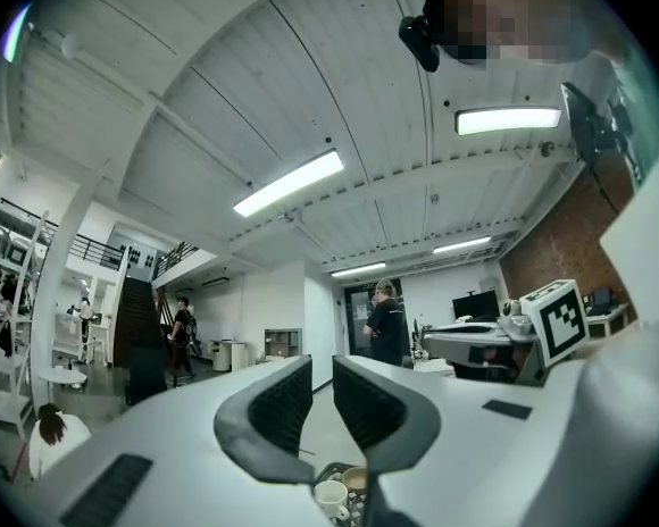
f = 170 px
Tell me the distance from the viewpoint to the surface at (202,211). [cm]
I'd say 213.1 cm.

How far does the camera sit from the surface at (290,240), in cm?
Its depth is about 311.9 cm.

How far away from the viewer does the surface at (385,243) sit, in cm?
That's 351.0 cm.

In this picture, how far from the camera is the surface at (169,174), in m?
About 1.425 m from the camera.

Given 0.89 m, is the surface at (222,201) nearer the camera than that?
no

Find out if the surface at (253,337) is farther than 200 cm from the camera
yes

